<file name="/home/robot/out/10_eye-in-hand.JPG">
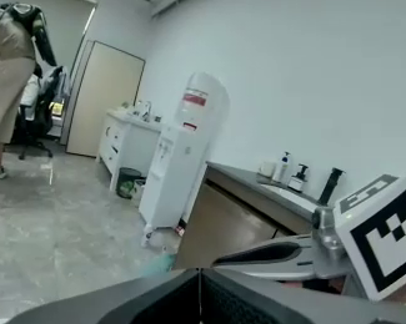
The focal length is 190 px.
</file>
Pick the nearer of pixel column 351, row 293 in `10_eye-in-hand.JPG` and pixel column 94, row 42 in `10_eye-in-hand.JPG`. pixel column 351, row 293 in `10_eye-in-hand.JPG`
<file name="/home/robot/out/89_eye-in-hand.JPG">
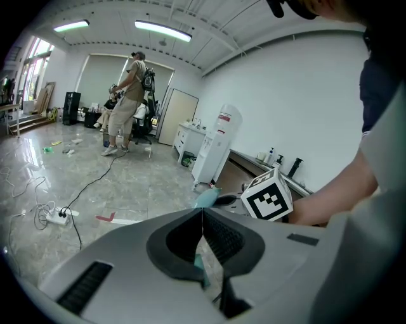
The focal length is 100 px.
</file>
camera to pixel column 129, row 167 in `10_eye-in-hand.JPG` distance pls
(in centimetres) 197 cm
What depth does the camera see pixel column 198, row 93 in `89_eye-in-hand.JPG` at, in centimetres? 311 cm
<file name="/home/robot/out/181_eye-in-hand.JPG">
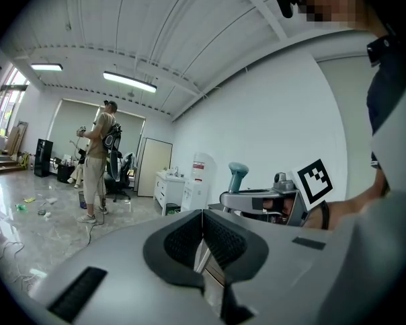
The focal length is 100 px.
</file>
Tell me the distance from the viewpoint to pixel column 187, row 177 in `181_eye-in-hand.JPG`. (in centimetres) 225 cm
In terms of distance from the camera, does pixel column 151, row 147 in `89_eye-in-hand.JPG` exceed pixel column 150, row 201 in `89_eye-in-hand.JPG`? yes
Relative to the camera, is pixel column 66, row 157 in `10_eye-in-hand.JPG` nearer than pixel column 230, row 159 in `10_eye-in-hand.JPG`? no
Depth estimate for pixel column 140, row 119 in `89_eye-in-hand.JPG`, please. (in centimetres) 195 cm
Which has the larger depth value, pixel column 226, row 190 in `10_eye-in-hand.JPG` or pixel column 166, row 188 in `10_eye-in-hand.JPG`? pixel column 166, row 188 in `10_eye-in-hand.JPG`
